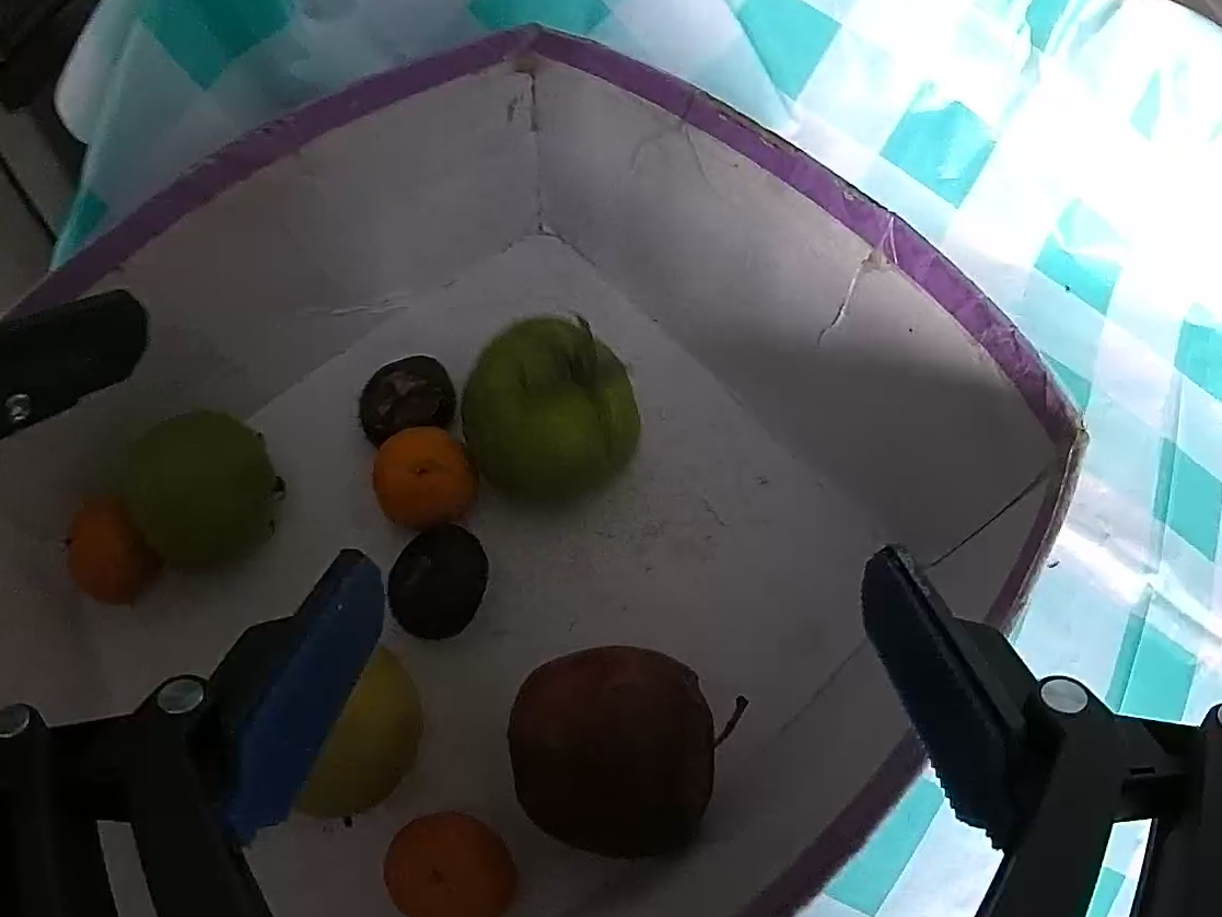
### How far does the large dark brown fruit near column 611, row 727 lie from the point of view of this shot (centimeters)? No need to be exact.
16 cm.

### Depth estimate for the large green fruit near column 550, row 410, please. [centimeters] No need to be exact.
22 cm.

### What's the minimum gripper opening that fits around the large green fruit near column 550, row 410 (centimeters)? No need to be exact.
6 cm.

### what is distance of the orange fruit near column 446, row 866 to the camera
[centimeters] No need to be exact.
16 cm.

